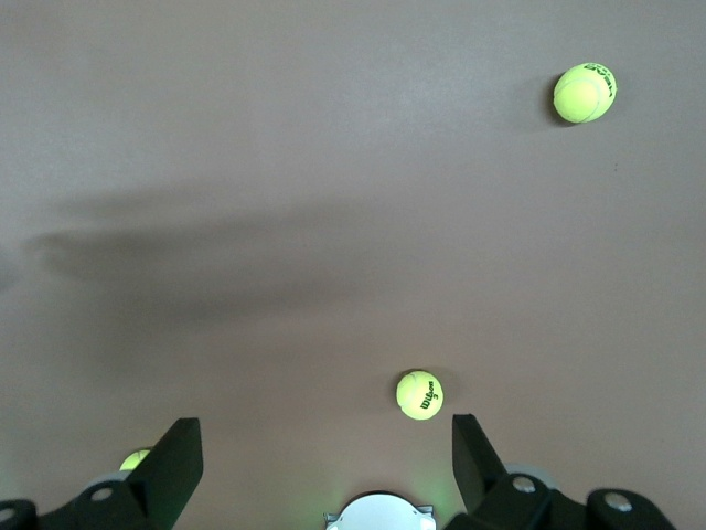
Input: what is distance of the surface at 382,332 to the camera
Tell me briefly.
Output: The surface at 382,332 sits 64 cm from the camera.
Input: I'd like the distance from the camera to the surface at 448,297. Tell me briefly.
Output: The distance between the lens and the surface at 448,297 is 62 cm.
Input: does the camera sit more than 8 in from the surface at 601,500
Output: Nope.
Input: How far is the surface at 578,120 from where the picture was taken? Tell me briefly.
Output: Seen from the camera, the surface at 578,120 lies at a depth of 51 cm.
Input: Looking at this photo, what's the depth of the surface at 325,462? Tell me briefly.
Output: The surface at 325,462 sits 70 cm from the camera.
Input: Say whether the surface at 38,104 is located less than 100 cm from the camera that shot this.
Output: Yep.
